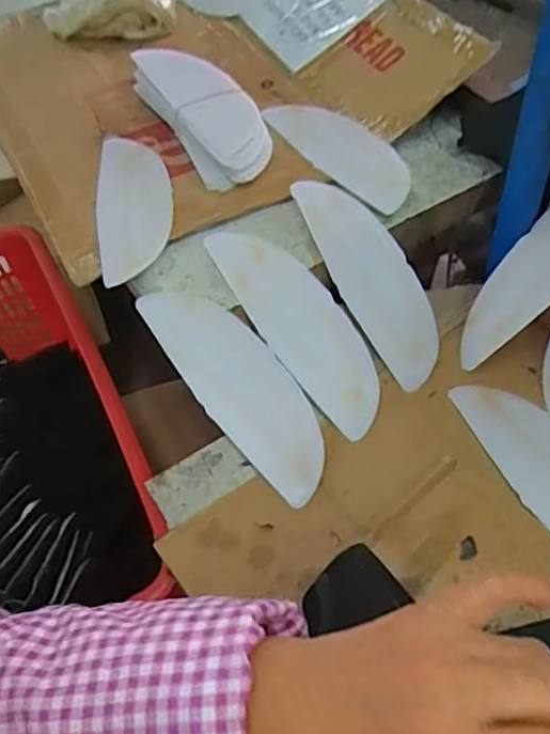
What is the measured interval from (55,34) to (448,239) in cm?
59.3

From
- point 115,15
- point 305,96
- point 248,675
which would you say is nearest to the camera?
point 248,675

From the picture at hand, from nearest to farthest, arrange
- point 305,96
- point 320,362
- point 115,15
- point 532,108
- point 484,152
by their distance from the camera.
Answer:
point 532,108
point 320,362
point 484,152
point 305,96
point 115,15

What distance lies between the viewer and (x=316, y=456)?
0.528 meters

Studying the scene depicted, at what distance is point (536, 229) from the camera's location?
54.8 cm

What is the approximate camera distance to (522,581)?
0.817ft

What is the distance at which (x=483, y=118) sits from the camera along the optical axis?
66.6 cm

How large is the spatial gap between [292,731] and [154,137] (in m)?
0.690

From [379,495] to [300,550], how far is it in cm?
7.5

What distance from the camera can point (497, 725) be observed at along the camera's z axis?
0.685ft

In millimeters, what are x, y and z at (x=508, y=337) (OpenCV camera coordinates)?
(197, -25, 540)

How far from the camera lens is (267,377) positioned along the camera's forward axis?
22.06 inches

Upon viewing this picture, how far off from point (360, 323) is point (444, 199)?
16.5 cm

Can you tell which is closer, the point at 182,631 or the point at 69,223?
the point at 182,631

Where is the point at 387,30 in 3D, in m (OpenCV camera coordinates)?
(0.124, -0.364, 0.736)

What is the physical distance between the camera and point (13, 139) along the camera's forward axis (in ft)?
2.499

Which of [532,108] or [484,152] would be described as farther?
[484,152]

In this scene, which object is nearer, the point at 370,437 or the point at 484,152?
the point at 370,437

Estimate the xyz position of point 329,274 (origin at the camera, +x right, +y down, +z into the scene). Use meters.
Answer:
(0.049, -0.081, 0.584)

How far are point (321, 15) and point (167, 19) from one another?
0.192 m

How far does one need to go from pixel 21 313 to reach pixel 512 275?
0.731m

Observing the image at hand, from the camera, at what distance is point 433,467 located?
1.647 feet

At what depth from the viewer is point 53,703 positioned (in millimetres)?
255
